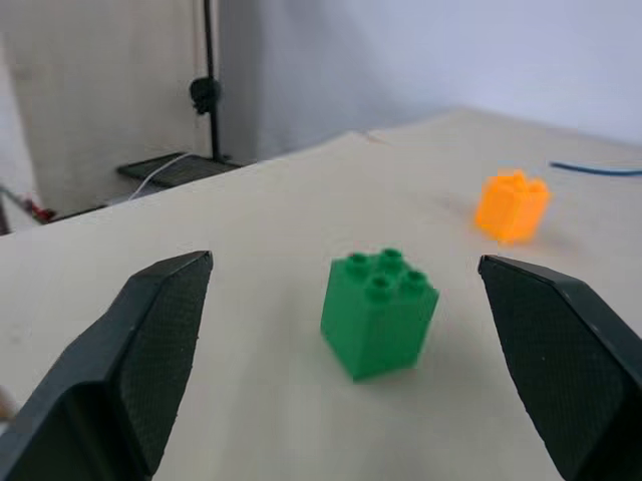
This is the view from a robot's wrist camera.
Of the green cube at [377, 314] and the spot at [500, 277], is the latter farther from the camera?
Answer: No.
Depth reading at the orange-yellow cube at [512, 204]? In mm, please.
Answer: 254
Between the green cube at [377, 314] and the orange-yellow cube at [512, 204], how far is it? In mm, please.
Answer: 166
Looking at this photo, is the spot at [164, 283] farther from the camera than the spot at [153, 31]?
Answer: No.
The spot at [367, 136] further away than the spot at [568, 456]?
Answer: Yes.
